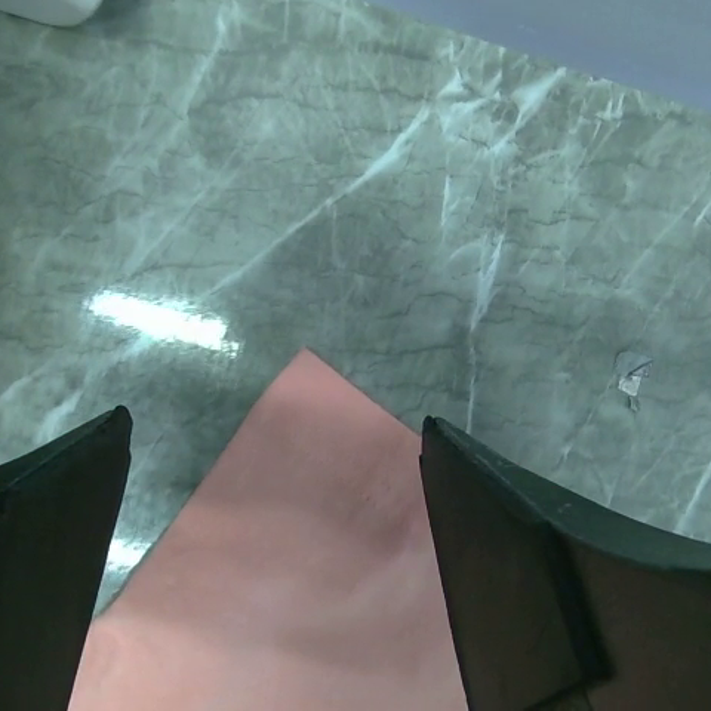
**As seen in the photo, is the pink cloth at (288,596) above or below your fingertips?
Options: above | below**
below

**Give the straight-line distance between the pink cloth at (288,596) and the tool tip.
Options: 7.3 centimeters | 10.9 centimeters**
7.3 centimeters

